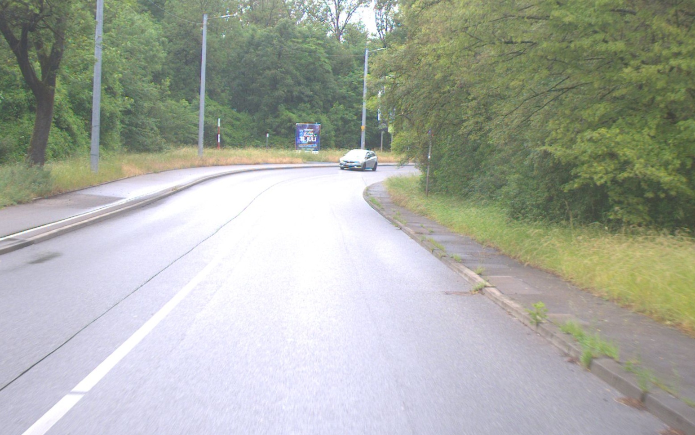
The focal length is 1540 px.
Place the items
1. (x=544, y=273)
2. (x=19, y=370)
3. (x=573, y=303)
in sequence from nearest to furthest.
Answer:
(x=19, y=370) → (x=573, y=303) → (x=544, y=273)

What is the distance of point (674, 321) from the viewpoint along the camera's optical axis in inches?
632

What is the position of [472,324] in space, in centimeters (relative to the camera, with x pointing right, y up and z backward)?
(135, -115, -1666)

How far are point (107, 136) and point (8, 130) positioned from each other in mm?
4005

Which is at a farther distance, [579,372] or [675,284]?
[675,284]

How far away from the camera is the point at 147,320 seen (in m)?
15.8

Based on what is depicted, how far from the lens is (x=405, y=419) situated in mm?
10192

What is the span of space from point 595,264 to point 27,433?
43.5 feet

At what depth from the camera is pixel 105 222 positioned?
117 feet

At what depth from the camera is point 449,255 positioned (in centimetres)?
2853

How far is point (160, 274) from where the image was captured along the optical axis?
22.1m

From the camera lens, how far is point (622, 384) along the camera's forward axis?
11.7 metres

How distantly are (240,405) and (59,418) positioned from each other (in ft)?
4.51

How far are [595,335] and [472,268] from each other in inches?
410

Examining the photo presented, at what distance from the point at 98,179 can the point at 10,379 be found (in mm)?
43903

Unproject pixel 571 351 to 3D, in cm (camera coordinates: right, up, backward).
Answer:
(206, -122, -1414)

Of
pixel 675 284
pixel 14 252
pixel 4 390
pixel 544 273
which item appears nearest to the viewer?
pixel 4 390

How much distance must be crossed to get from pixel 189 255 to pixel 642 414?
16.8 metres

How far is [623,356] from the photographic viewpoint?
12593 mm

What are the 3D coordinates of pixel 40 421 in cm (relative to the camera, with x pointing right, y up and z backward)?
(-190, -125, -951)

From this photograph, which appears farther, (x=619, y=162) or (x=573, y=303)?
(x=619, y=162)

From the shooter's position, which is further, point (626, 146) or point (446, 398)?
point (626, 146)

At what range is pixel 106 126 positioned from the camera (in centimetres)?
6080
